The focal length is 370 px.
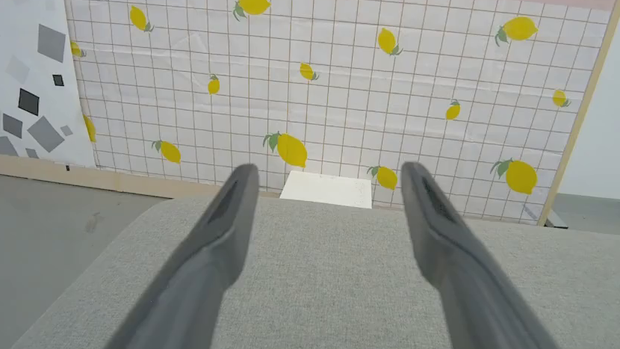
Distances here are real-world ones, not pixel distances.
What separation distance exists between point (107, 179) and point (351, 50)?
29.65 inches

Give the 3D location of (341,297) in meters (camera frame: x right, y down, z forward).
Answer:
(0.026, 0.101, 0.309)

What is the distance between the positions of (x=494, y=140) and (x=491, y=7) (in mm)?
293

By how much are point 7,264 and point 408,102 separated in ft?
3.109

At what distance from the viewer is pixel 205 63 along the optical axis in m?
0.840

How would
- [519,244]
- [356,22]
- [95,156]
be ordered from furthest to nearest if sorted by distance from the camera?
1. [95,156]
2. [356,22]
3. [519,244]

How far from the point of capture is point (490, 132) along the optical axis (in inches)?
32.70

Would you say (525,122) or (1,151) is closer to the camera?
(525,122)

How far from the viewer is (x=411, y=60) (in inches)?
30.77

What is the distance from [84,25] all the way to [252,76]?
0.412 meters

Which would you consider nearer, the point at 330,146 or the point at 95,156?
the point at 330,146

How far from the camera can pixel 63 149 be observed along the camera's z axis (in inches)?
39.25

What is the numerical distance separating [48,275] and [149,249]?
0.580 meters

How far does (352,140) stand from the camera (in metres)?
0.882

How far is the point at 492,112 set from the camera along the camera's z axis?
0.809 m

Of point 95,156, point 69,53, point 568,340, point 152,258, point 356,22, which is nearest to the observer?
point 568,340

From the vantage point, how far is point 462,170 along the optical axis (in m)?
0.881

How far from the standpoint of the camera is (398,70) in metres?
0.794

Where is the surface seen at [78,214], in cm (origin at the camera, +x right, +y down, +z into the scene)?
(-60.4, 10.4, 95.8)

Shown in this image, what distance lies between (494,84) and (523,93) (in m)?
0.068

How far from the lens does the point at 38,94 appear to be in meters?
0.925

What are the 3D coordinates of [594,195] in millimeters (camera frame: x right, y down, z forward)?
(824, 61, 1042)

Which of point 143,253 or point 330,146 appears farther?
point 330,146
